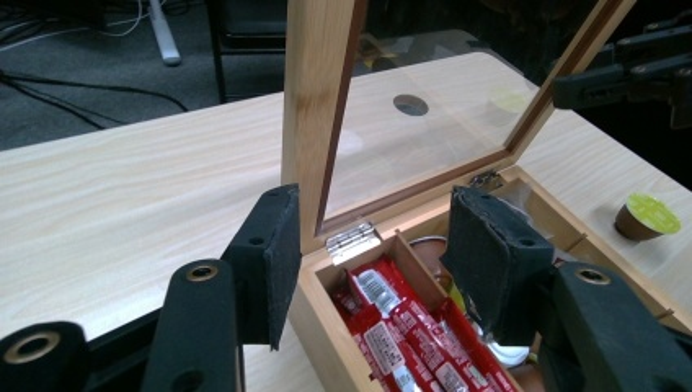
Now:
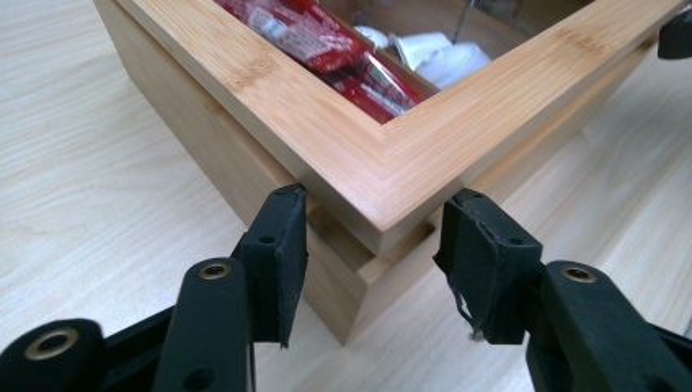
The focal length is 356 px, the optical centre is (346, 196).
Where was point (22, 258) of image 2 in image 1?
out of view
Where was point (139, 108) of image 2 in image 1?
[295, 355]
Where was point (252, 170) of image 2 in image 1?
out of view
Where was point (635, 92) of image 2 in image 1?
out of view
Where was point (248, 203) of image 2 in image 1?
out of view
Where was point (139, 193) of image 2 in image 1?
out of view
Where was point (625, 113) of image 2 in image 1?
out of view
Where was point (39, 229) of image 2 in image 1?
out of view
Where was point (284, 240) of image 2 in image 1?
on the gripper
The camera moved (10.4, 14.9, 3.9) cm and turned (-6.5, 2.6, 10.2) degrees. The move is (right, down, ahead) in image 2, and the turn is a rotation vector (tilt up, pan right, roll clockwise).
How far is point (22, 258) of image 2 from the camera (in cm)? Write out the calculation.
Same point in image 1: out of view, so can't triangulate
Depth by eye: about 16.6 cm
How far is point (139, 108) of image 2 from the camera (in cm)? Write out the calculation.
Same point in image 1: (295, 355)
Lens distortion: small
Corrected for the turn = (295, 355) rotated by (6.5, -2.6, -10.2) degrees = (306, 317)
Shift in y = 317 - 108 = 209 px
Pixels from centre = 317 - 196 = 121 px
Depth = (focal length * move down - pixels from centre * move ahead) / shift = (356 * 14.9 - 121 * 3.9) / 209 = (5304.4 - 471.9) / 209 = 4832.5 / 209 = 23.1 cm
